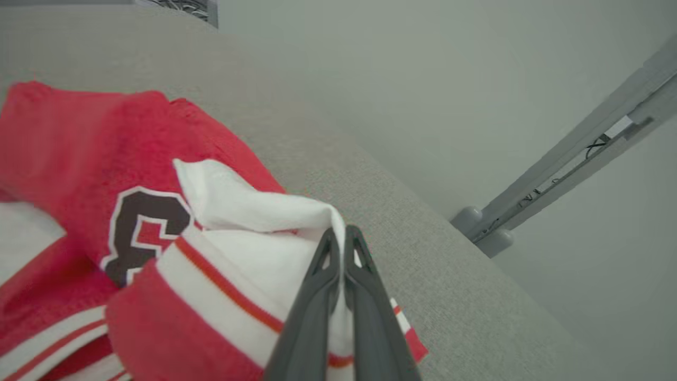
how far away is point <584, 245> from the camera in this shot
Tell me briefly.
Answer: The depth of point <584, 245> is 415mm.
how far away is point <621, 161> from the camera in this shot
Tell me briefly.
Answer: The depth of point <621, 161> is 340mm.
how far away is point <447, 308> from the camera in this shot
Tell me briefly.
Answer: The depth of point <447, 308> is 200mm.
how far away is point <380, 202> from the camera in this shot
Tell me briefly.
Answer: The depth of point <380, 202> is 253mm.
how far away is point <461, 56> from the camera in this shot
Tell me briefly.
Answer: The depth of point <461, 56> is 404mm.
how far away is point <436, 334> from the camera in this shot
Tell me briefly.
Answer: The depth of point <436, 334> is 183mm.
